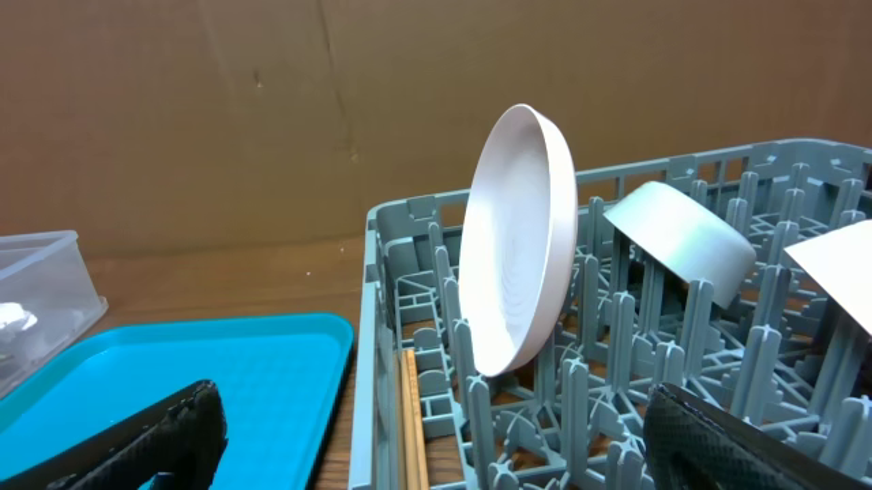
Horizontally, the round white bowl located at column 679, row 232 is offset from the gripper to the right.
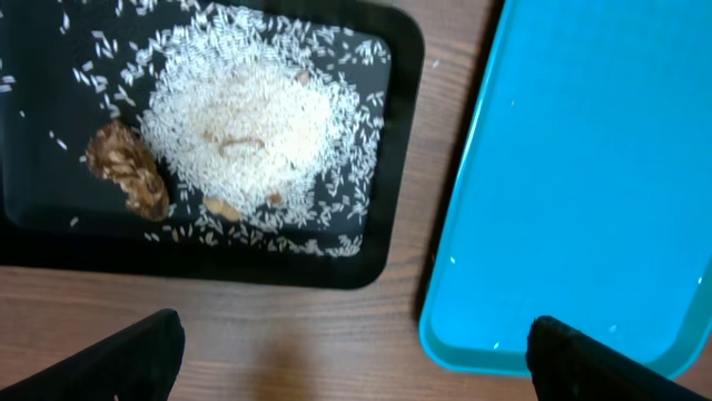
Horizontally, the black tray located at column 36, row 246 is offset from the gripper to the left.
